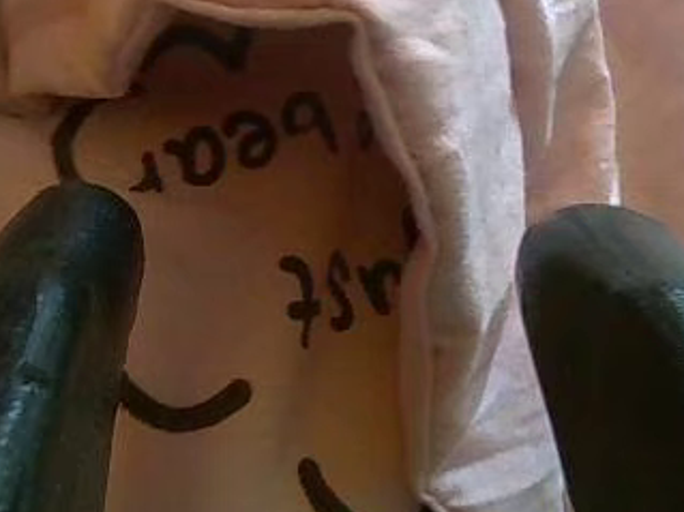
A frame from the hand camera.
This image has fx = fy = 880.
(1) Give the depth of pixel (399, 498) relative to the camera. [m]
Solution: Pixel (399, 498) is at a depth of 0.147 meters.
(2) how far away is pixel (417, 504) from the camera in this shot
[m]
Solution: In camera coordinates, pixel (417, 504) has a depth of 0.148 meters.
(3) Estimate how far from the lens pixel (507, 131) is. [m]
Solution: The distance from the camera to pixel (507, 131) comes out to 0.136 meters.
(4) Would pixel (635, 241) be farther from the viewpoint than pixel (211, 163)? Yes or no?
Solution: no
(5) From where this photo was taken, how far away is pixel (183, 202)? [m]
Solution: The camera sees pixel (183, 202) at a depth of 0.150 meters.
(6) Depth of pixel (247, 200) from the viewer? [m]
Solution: In this image, the depth of pixel (247, 200) is roughly 0.150 meters.
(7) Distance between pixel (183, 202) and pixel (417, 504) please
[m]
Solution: The Euclidean distance from pixel (183, 202) to pixel (417, 504) measures 0.065 meters.
